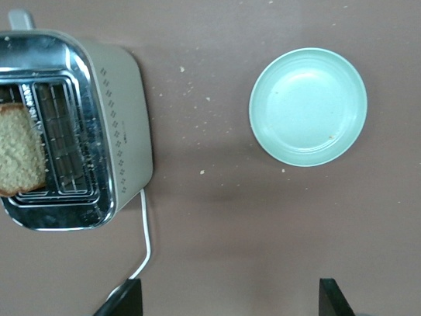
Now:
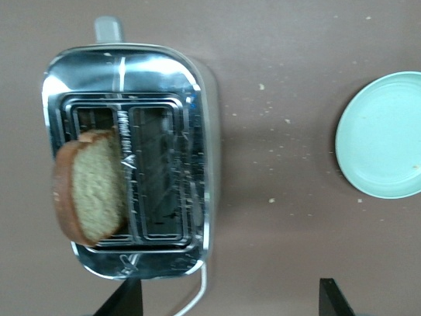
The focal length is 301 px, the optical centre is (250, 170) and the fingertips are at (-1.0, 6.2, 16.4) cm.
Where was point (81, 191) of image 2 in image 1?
out of view
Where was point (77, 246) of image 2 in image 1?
[3, 200]
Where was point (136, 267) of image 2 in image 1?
[55, 219]
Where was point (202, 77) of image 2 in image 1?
[90, 55]
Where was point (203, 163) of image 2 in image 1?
[97, 127]
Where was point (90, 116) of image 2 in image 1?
[10, 93]
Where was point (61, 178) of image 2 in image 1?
out of view
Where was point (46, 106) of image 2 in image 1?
out of view
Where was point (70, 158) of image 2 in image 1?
out of view
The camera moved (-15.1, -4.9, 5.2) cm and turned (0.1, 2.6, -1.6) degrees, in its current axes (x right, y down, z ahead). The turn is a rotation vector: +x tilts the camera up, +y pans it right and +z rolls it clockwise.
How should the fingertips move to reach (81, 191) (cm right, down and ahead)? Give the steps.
Match in image 1: out of view, so can't triangulate
Depth by eye: about 26.5 cm
Right of the camera = (x - centre x) * depth / focal length = (81 - 250) * 26.5 / 301 = -14.9 cm
Down from the camera = (y - centre y) * depth / focal length = (191 - 170) * 26.5 / 301 = 1.8 cm
From the fingertips = (right, down, depth) - fingertips = (-14.9, 1.8, 26.5) - (-1.0, 6.2, 16.4) = (-13.9, -4.4, 10.1) cm
Between the fingers? no
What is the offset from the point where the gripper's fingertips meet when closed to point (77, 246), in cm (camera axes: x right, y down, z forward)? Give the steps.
Match in image 1: (3, 200)
Lens distortion: small
Without the rotation = (3, 200) rotated by (-0.1, -2.6, 1.6) degrees = (-22, 194)
Shift in x = -22 - 77 = -99 px
Pixels from centre = -22 - 250 = -272 px
Depth = (focal length * move right - pixels from centre * move ahead) / shift = (301 * (-15.1) - (-272) * 5.2) / (-99) = (-4545.1 - (-1414.4)) / (-99) = -3130.7 / (-99) = 31.6 cm
Right of the camera: about -18.3 cm
Down from the camera: about 8.0 cm
From the fingertips = (right, down, depth) - fingertips = (-18.3, 8.0, 31.6) - (-1.0, 6.2, 16.4) = (-17.3, 1.8, 15.2) cm
Between the fingers? no
